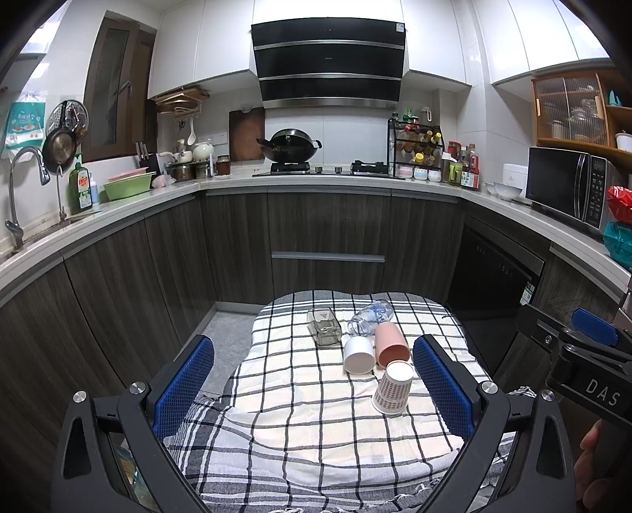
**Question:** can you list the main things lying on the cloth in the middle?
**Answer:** a clear glass, a clear plastic bottle, a white cup, a pink cup, a patterned cup

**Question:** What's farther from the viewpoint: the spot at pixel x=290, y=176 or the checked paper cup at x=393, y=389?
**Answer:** The spot at pixel x=290, y=176 lies farther out.

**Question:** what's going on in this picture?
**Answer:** a two-jawed gripper is facing some cups and other drinkware lying on a cloth-covered surface in a kitchen with dark lower cabinets and white upper ones.

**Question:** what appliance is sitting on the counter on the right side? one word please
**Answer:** microwave

